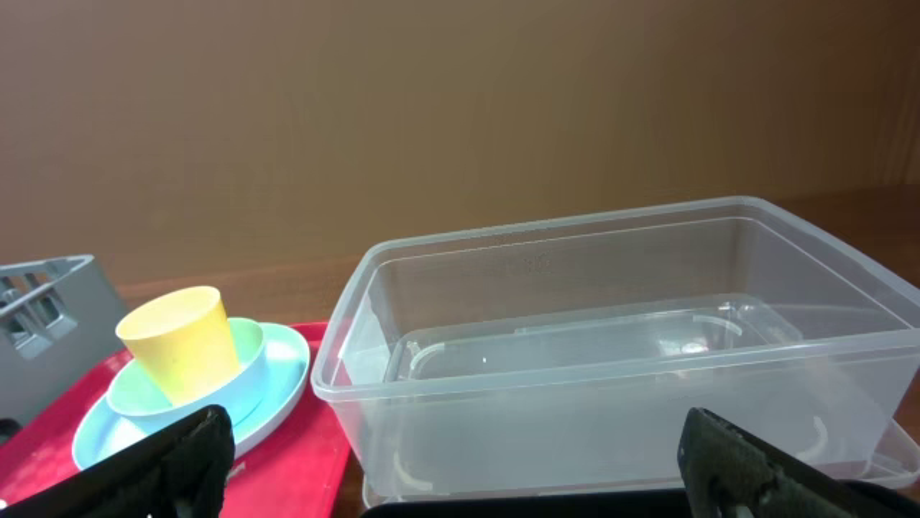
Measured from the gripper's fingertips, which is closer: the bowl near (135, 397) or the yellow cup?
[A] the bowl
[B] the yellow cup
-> [B] the yellow cup
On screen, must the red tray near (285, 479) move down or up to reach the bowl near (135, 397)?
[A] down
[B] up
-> [B] up
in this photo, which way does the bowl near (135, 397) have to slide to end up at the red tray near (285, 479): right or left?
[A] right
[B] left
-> [A] right
